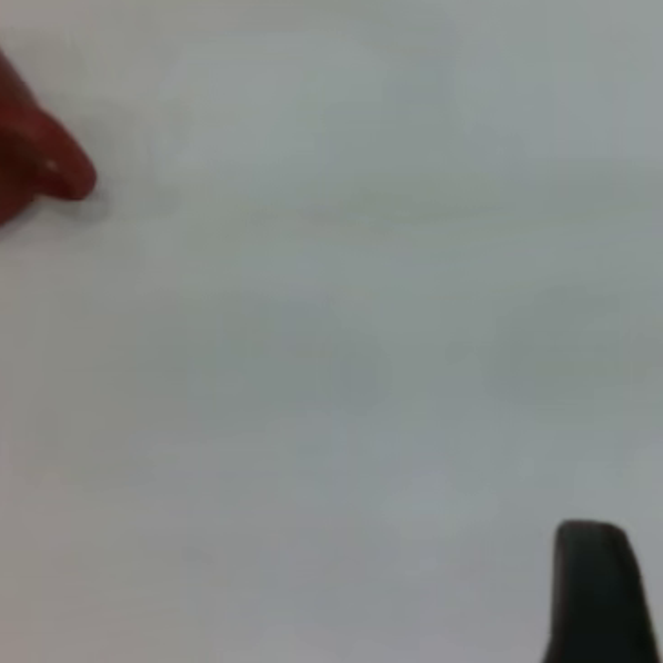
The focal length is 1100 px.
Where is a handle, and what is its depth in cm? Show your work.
Pixel: (29, 138)
Opposite edges: (2, 107), (84, 195)
Span in the image = √((84 - 2)² + (195 - 107)²) = 120 px
Actual span ≈ 5.9 cm
Depth = focal length · actual span / span in the image = 1100 · 5.9 / 120 = 54.1 cm
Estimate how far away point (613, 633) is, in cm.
10.0
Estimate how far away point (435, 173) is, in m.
0.576
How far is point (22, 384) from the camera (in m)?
0.526
